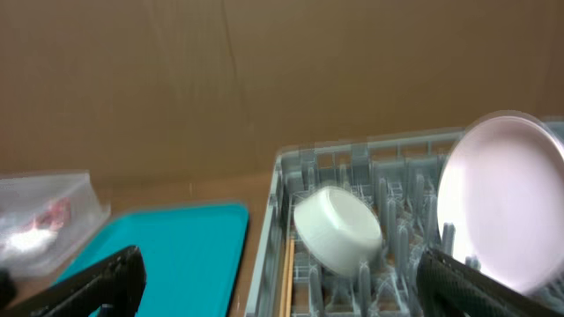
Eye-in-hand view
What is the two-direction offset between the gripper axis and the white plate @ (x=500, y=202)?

24.7 centimetres right, 10.8 centimetres down

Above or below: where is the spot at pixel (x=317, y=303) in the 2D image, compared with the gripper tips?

Below

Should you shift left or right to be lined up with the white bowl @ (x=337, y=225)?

right

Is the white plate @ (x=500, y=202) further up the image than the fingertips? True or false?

True

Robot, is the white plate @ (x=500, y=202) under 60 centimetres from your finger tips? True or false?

True

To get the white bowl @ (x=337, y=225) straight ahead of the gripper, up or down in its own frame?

Down

